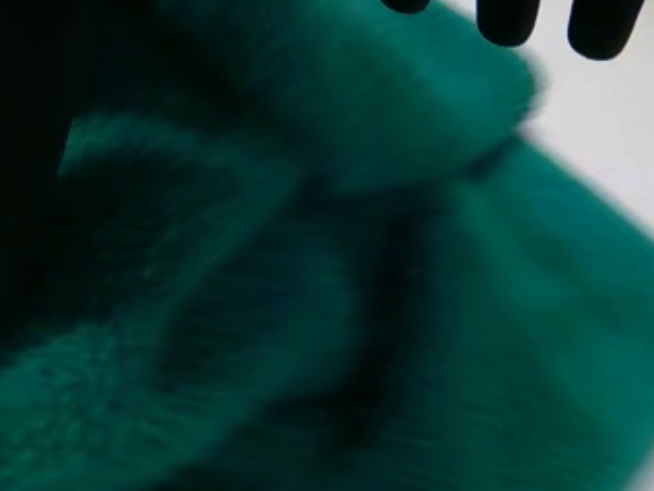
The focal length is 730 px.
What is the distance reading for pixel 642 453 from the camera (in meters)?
0.195

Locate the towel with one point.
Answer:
(254, 471)

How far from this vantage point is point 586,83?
358 mm

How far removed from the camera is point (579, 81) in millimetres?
356

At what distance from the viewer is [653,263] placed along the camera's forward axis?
0.863ft

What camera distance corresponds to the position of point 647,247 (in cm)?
27.1

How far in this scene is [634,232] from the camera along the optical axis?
0.902 feet
